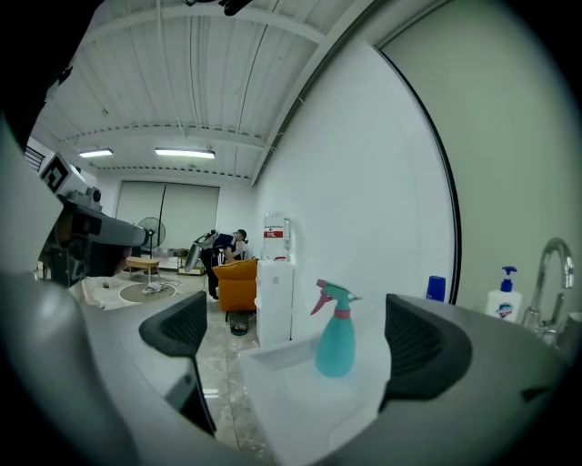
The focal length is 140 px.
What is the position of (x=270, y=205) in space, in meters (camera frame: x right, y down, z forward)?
(-0.358, -0.401, 2.184)

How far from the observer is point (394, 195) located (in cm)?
45.2

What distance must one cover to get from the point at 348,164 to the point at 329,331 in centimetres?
76.9

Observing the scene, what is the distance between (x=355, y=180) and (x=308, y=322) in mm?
989

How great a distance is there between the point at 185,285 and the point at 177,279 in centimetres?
46.4

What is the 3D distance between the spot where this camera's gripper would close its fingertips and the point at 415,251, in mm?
497

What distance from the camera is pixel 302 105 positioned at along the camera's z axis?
4.399 feet

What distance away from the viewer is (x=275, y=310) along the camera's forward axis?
42.90 inches

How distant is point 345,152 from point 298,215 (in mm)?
650

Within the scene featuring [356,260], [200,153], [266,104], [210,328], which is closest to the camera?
[356,260]

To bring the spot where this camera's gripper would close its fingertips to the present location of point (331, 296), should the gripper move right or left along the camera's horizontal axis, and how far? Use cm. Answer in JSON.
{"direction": "right", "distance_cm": 7.8}

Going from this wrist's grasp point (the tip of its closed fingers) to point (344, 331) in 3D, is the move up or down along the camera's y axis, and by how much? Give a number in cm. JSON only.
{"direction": "down", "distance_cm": 13.6}

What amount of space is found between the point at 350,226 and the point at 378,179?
0.26 metres

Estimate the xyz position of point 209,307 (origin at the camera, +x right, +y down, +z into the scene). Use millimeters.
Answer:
(-1203, 1122, 1650)

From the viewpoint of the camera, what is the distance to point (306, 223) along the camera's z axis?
3.520ft

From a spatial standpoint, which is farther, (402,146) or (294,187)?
(294,187)

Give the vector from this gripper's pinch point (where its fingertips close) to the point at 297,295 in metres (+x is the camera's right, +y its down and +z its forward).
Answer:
(0.051, 0.501, 0.984)

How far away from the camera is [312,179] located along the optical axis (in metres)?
1.04

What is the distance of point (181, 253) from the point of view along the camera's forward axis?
3.15 meters

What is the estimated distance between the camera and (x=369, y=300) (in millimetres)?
504

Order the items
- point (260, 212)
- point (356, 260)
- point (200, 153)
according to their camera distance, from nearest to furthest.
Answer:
point (356, 260)
point (200, 153)
point (260, 212)

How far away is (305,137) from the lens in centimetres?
121.4

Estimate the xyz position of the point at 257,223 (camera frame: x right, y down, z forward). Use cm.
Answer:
(-82.3, -15.3, 317.4)

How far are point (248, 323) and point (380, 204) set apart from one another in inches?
70.13

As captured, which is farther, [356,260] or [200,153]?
[200,153]

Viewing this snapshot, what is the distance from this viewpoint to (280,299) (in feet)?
3.66

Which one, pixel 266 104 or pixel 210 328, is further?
pixel 266 104
